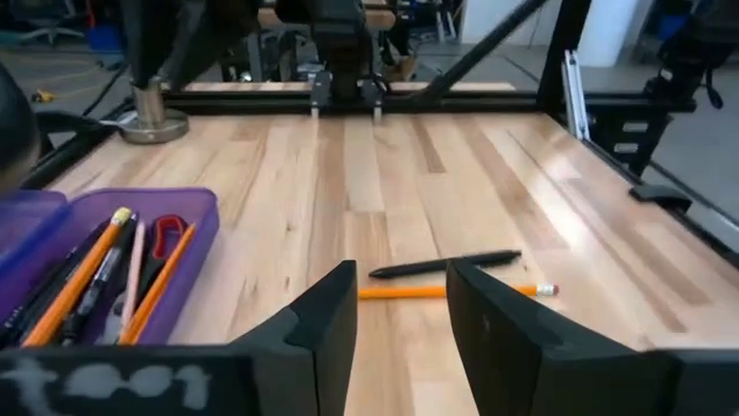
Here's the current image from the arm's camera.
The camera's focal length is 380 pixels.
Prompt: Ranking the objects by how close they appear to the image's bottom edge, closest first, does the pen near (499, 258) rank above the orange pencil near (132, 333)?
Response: no

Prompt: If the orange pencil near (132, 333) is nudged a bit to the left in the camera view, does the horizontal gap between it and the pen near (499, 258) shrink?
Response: no

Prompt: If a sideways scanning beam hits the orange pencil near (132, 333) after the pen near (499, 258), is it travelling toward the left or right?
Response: left

